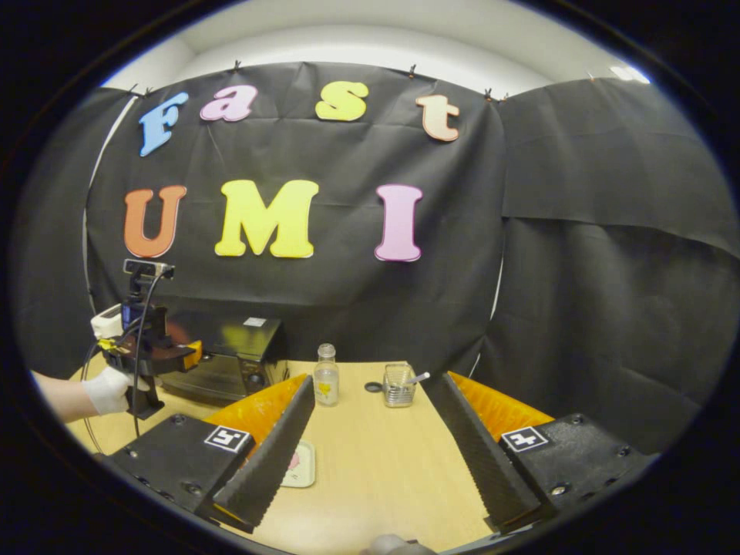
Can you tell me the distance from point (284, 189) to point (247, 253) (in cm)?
27.3

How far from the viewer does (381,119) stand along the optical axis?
0.775m

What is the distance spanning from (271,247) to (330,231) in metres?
0.205

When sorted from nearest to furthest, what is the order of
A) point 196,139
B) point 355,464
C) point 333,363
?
point 355,464
point 333,363
point 196,139

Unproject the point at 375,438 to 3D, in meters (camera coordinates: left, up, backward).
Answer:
(-0.009, -0.385, -0.413)

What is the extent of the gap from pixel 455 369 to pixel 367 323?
452 millimetres

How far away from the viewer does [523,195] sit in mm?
750

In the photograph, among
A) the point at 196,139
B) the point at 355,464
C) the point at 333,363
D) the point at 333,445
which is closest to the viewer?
the point at 355,464

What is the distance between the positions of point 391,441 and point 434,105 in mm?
1320

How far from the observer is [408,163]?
80.9cm

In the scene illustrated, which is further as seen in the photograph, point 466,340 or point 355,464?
point 466,340

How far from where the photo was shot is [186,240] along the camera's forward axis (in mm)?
646

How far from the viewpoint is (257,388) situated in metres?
0.405

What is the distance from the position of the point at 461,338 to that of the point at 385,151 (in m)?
0.851

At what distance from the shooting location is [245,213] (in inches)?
28.67

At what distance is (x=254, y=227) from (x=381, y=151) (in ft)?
1.766

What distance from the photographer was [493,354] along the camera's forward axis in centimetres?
83.5

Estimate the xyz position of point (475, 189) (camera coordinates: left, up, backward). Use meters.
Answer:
(-0.410, 0.393, -0.839)

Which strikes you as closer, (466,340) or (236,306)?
(236,306)

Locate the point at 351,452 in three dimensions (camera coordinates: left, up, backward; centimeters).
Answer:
(3.8, -39.2, -36.9)

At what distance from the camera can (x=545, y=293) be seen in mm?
654

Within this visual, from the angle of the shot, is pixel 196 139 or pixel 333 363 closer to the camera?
pixel 333 363

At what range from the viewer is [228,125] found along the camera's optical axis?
0.658 meters
